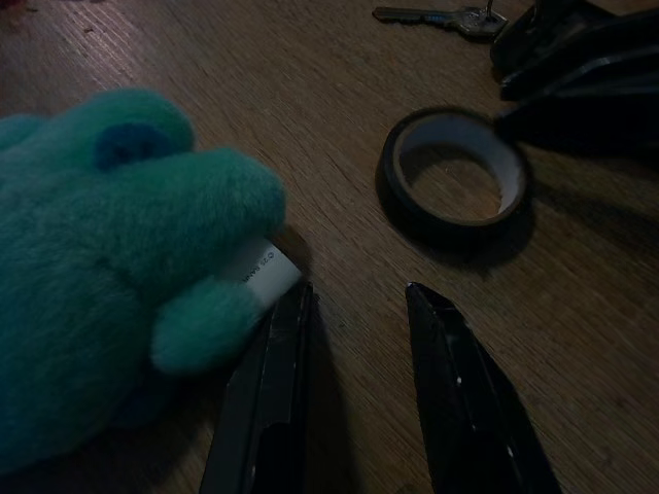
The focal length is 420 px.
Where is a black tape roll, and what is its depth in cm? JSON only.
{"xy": [447, 128], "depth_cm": 14.0}
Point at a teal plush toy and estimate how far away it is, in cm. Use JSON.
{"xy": [122, 220], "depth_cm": 7.9}
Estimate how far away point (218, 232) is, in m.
0.090
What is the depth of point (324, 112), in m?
0.147
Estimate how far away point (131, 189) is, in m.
0.083
